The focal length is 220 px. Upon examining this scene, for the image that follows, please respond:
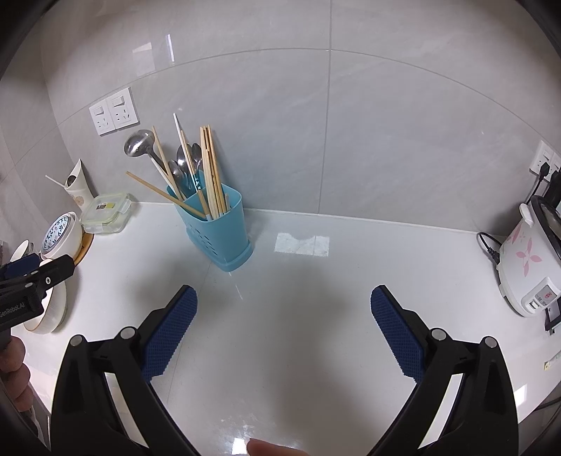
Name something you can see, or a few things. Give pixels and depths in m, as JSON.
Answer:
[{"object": "desk", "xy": [316, 316], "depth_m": 0.326}]

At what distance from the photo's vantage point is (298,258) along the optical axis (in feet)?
1.321

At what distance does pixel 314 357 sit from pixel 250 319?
0.119m

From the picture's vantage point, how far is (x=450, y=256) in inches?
15.12

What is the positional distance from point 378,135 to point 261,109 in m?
0.201

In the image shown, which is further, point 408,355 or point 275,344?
point 275,344

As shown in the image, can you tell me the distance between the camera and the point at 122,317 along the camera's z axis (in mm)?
308

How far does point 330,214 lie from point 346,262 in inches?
4.87

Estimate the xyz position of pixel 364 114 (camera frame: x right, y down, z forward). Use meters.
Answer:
(0.126, -0.182, 0.294)

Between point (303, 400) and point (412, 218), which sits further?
point (412, 218)

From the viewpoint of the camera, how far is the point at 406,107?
0.267 metres

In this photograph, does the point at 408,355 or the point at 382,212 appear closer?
the point at 408,355

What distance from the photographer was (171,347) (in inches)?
2.98

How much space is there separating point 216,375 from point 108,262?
383 millimetres

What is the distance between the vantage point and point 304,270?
0.385 meters

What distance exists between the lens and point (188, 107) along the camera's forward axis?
1.046 ft

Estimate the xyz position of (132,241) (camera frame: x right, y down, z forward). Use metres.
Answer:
(-0.382, 0.033, 0.438)

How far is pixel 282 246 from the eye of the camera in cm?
42.2
